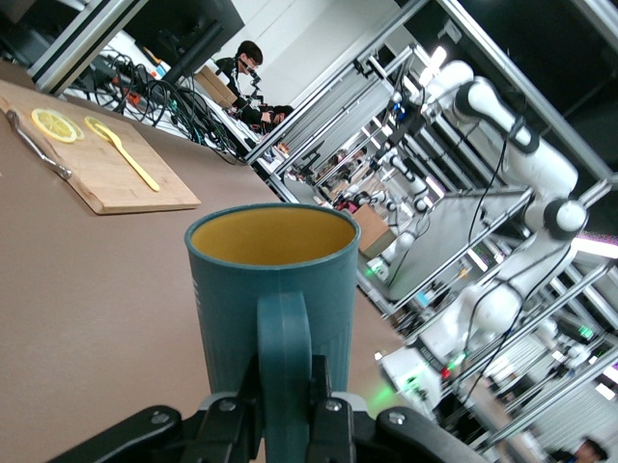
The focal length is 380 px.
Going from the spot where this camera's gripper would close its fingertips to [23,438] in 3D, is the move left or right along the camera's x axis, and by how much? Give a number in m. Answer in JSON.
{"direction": "left", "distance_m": 0.183}

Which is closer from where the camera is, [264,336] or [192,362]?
[264,336]

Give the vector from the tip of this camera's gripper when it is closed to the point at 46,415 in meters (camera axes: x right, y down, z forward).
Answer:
(-0.183, 0.069, 0.107)

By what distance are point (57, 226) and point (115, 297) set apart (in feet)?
0.35

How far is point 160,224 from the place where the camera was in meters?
0.63

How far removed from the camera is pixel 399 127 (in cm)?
106.1

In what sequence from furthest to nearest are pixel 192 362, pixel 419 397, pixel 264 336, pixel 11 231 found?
pixel 419 397 → pixel 192 362 → pixel 11 231 → pixel 264 336

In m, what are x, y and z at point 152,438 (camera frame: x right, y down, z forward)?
(-0.044, 0.055, 0.101)

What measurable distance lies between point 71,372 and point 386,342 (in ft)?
4.10

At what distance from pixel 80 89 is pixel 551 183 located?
1.22 m

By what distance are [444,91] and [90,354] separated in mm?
1017

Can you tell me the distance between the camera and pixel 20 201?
40.8 centimetres

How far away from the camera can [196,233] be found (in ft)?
0.56

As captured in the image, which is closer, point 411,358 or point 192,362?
point 192,362

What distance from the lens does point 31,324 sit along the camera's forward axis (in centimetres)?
31.2

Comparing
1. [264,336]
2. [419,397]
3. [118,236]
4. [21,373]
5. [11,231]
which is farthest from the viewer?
[419,397]

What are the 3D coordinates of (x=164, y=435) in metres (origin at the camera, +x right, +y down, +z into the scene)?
(-0.041, 0.056, 0.104)

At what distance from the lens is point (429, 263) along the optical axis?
2.68 metres

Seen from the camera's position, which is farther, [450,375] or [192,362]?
[450,375]

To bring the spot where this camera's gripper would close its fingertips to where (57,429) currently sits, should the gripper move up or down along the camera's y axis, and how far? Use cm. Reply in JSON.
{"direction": "down", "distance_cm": 7.9}

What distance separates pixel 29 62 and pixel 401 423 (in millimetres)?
795

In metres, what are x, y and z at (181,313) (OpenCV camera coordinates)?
(-0.174, 0.103, 0.497)

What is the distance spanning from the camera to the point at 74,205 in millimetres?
477

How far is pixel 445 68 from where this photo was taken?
40.86 inches

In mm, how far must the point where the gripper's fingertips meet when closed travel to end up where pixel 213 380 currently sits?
39

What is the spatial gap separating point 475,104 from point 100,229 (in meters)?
0.92

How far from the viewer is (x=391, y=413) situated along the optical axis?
11.1cm
